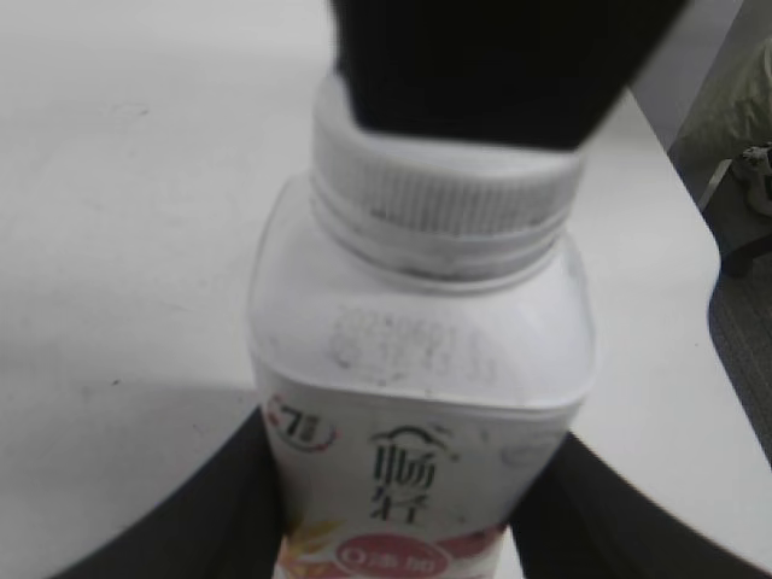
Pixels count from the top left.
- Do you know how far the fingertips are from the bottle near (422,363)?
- 0.047m
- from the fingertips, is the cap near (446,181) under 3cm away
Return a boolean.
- False
